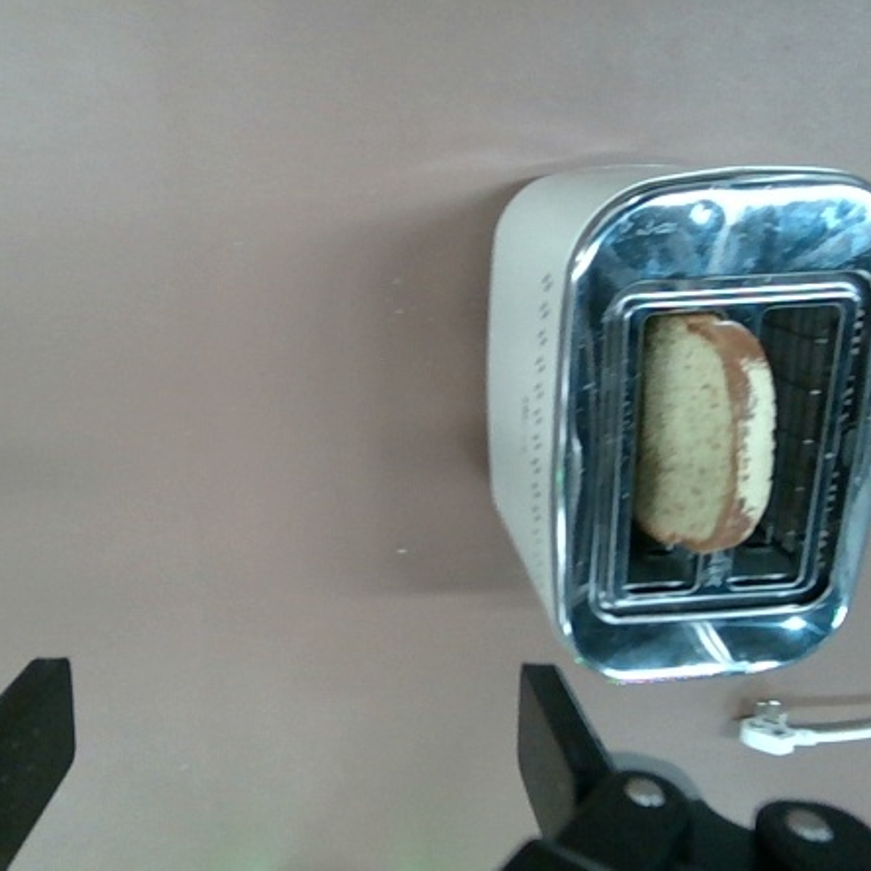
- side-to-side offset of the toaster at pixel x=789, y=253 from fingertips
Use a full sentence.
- The off-center distance of the toaster at pixel x=789, y=253 from the gripper centerline is 7.8 in to the right.
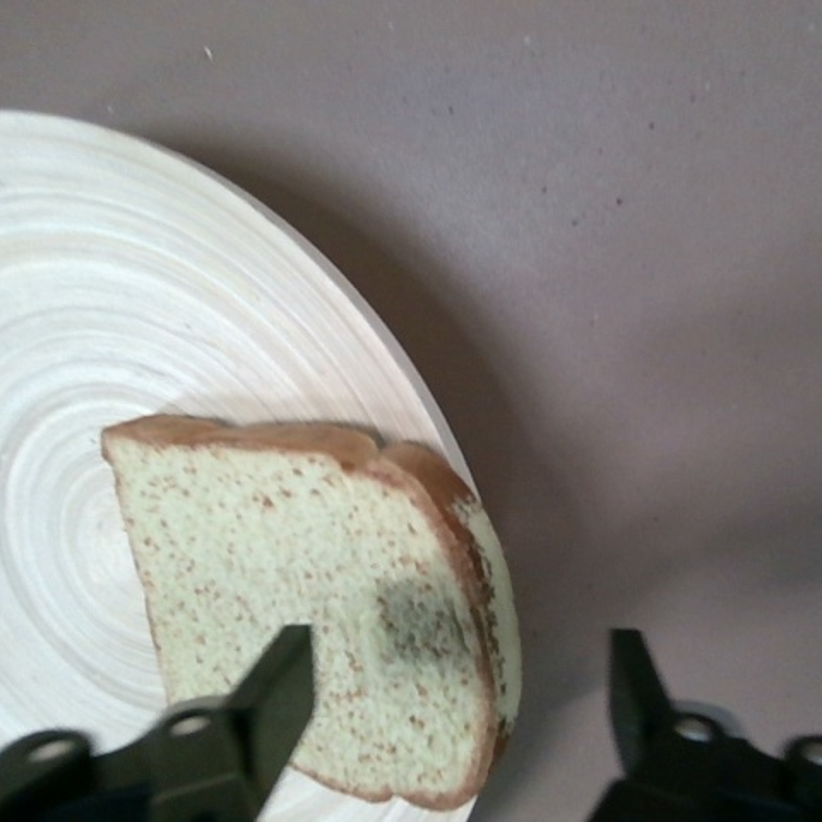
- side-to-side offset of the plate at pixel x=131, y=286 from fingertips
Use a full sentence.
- The off-center distance of the plate at pixel x=131, y=286 from the gripper centerline is 4.3 in to the left.
